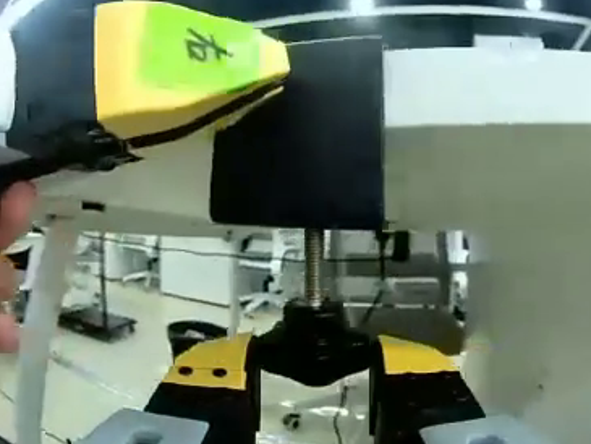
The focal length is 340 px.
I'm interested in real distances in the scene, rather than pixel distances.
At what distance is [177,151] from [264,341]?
0.07 metres

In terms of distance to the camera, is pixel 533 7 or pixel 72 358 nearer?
pixel 72 358

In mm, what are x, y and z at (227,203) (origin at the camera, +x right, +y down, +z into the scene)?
(-20, -5, 98)

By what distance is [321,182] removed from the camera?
0.292ft

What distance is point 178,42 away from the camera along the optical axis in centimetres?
6.4

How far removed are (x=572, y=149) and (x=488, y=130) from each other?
46 mm

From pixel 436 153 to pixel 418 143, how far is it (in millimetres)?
13

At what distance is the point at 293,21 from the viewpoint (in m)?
2.96

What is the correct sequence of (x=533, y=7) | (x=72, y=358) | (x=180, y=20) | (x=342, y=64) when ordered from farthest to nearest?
(x=533, y=7) > (x=72, y=358) > (x=342, y=64) > (x=180, y=20)

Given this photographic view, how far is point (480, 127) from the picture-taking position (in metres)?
0.08

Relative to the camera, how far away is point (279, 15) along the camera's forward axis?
296.9 centimetres

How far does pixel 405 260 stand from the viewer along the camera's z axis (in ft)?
2.04

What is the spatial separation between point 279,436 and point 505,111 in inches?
46.58

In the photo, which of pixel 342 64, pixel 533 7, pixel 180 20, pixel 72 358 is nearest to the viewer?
pixel 180 20

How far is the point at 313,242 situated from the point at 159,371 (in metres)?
1.55

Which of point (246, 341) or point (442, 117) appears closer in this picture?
point (442, 117)

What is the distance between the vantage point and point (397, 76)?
0.286 feet

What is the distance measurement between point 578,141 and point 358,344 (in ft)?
0.33

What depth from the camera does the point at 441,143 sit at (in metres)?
0.10

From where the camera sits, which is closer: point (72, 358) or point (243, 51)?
point (243, 51)

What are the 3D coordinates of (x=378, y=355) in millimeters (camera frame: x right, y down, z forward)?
(24, 41, 96)

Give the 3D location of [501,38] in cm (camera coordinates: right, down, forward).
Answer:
(220.5, -190.7, 277.3)

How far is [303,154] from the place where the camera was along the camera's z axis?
0.09m
